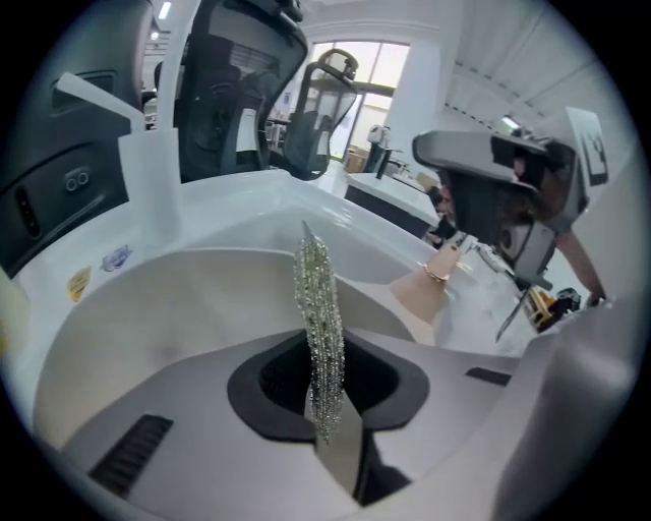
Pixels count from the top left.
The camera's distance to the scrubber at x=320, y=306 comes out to 80mm.
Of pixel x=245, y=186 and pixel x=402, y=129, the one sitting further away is pixel x=402, y=129.
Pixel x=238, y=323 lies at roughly 149mm from the camera.
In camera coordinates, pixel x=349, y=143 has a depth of 4083mm.
